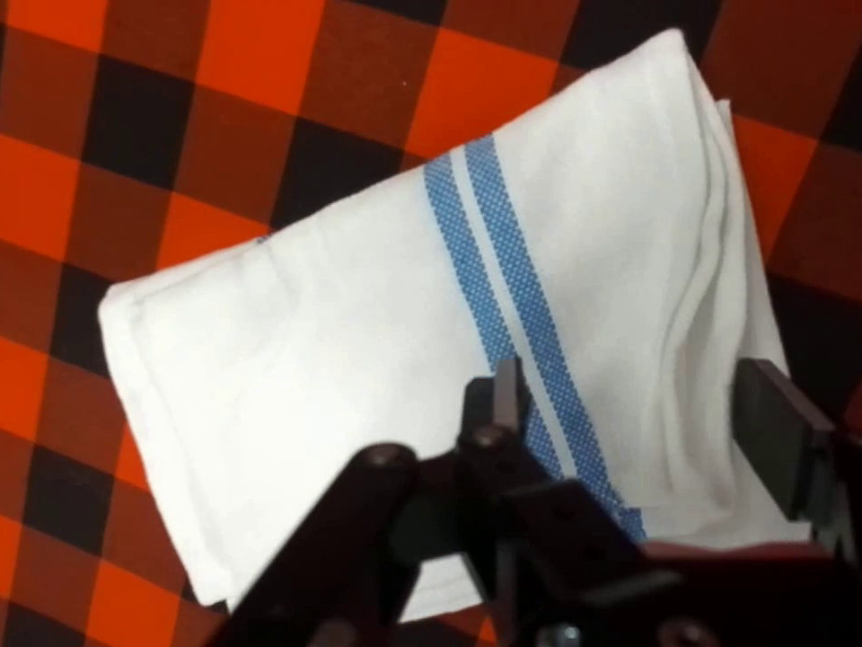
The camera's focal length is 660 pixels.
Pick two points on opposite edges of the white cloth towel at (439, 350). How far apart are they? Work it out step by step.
True size ≈ 23.0 cm
Opposite edges: (128, 420), (762, 278)
Size in the image = √((762 − 128)² + (420 − 278)²) = 650 px
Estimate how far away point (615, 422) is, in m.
0.212
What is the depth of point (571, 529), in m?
0.093
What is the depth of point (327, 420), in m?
0.230
